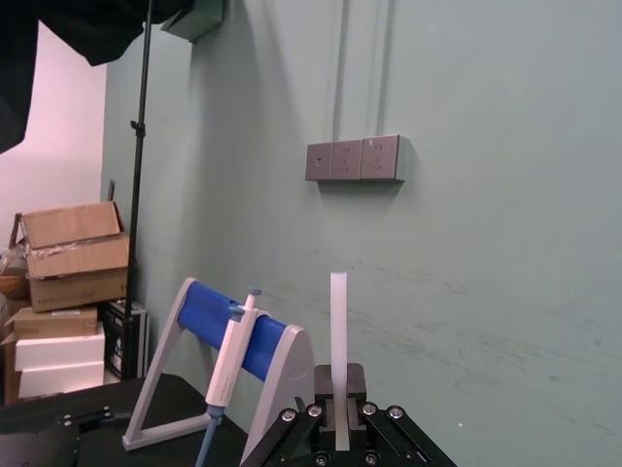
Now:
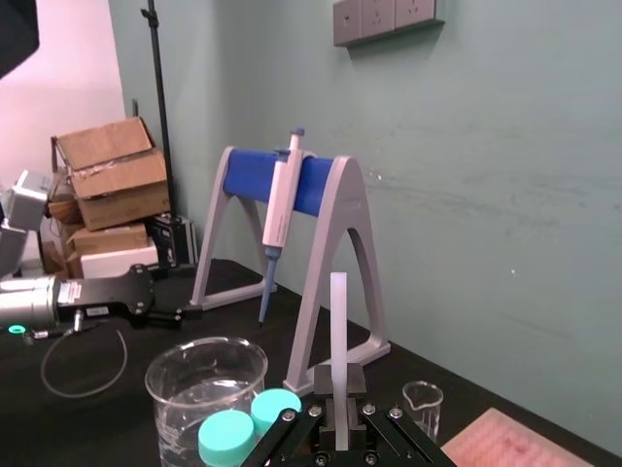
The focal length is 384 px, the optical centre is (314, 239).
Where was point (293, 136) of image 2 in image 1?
[250, 296]
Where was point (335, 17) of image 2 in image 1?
[309, 156]
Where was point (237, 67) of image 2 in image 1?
[215, 175]
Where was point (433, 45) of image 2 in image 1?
[393, 197]
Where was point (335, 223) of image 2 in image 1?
[280, 393]
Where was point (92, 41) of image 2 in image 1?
[82, 123]
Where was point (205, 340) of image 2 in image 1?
out of view
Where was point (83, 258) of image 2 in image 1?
[19, 343]
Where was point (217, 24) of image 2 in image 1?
[202, 134]
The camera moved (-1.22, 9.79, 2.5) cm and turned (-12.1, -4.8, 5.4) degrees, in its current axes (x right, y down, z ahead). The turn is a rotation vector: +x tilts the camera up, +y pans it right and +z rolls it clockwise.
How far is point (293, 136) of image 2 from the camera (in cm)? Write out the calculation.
Match in image 1: (250, 296)
Lens distortion: small
With the camera's turn undone = (250, 296) rotated by (12.1, 4.8, -5.4) degrees = (285, 219)
Parallax in y = 219 - 136 = 83 px
Pixels from centre = 219 - 239 = -20 px
Depth = (focal length × move down - pixels from centre × move ahead) / parallax = (384 × 9.79 - (-20) × 2.5) / 83 = (3759.36 - (-50)) / 83 = 3809.36 / 83 = 45.9 cm
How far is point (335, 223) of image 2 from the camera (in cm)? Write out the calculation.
Match in image 1: (280, 393)
Lens distortion: small
With the camera's turn undone = (280, 393) rotated by (12.1, 4.8, -5.4) degrees = (323, 306)
Parallax in y = 306 - 223 = 83 px
Pixels from centre = 306 - 239 = 67 px
Depth = (focal length × move down - pixels from centre × move ahead) / parallax = (384 × 9.79 - 67 × 2.5) / 83 = (3759.36 - 167.5) / 83 = 3591.86 / 83 = 43.3 cm
